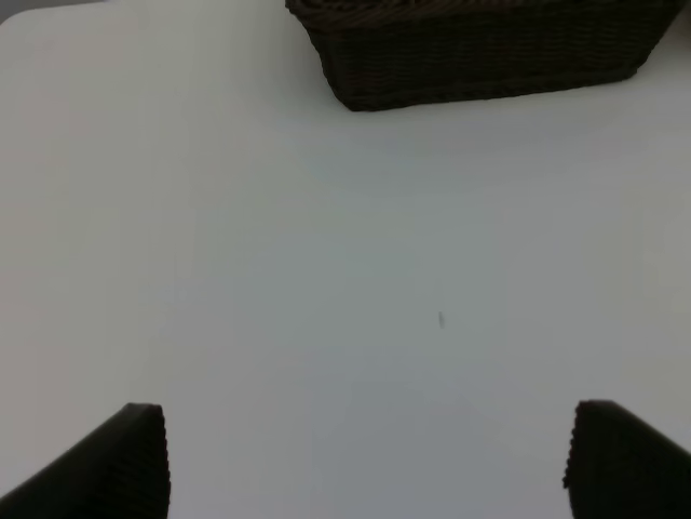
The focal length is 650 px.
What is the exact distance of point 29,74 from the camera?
52.8 cm

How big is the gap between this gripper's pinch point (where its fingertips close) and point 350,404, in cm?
24.5

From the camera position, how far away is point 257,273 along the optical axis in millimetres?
415

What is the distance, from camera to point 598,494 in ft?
0.364

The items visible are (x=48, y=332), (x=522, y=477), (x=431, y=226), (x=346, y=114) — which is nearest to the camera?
(x=522, y=477)

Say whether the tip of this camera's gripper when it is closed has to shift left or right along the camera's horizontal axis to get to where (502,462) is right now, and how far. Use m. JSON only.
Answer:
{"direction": "right", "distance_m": 0.075}

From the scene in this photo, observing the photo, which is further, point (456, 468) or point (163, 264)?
point (163, 264)

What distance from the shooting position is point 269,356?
1.251ft

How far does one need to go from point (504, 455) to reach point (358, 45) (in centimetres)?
27.0

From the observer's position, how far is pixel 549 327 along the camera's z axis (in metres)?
0.390

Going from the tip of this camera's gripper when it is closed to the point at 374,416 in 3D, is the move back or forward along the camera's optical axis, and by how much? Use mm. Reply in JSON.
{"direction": "forward", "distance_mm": 236}

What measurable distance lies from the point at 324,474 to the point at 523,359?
0.427 feet

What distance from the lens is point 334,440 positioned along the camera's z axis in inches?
13.87

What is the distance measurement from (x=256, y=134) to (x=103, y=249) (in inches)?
5.46

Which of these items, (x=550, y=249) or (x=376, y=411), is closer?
(x=376, y=411)

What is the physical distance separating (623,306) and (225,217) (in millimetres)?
259

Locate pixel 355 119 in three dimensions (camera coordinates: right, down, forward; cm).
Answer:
(0.3, -10.9, 49.5)

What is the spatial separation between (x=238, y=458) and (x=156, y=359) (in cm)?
7.9

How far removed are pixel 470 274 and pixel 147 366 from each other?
20.2 centimetres

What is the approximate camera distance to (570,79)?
19.51 inches

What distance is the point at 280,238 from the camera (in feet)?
1.414

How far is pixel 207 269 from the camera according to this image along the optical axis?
1.368 feet

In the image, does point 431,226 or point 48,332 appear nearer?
point 48,332

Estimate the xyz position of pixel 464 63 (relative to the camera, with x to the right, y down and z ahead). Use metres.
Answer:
(0.079, -0.141, 0.464)

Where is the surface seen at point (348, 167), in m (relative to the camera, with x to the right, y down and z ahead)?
(-0.003, -0.069, 0.467)

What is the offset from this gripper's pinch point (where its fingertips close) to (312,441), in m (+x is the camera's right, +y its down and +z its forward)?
(-0.025, 0.065, 0.228)

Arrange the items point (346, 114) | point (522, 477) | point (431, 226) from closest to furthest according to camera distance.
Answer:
point (522, 477) < point (431, 226) < point (346, 114)
